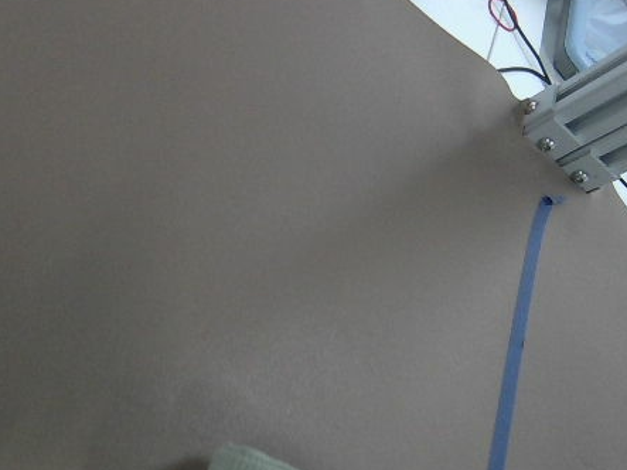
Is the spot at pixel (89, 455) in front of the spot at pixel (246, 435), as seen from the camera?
yes
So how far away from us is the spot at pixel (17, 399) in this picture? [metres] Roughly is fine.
0.20m
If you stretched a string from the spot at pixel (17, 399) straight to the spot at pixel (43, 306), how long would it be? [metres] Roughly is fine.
0.03m
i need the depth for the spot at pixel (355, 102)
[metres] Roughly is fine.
0.35m
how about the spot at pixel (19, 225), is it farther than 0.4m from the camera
no
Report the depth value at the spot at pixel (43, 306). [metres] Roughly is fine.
0.21m
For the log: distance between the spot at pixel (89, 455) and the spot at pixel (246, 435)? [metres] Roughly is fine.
0.06m
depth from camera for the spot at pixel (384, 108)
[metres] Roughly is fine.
0.36m
